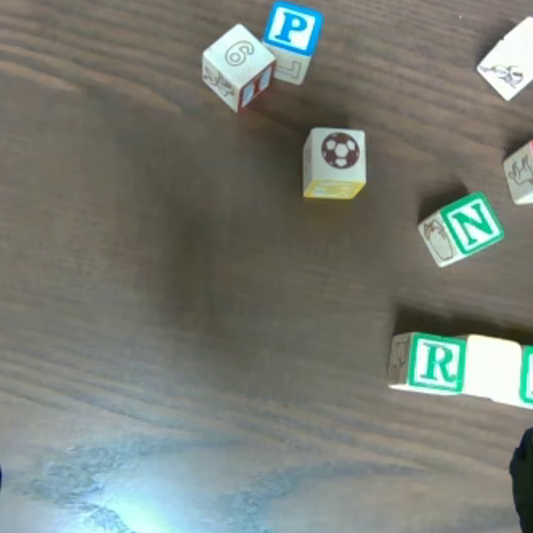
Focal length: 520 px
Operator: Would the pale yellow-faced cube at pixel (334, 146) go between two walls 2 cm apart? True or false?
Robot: False
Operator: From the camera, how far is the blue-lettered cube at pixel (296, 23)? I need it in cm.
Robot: 29.6 cm
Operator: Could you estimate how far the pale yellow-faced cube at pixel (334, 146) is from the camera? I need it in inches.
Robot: 11.2 in
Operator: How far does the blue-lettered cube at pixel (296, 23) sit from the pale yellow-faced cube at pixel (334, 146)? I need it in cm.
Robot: 7.7 cm
